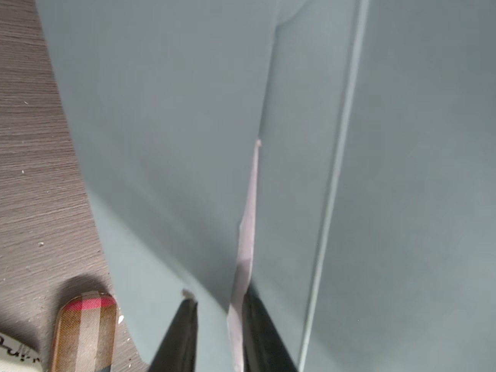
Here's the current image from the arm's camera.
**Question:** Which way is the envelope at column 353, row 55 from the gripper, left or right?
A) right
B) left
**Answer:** A

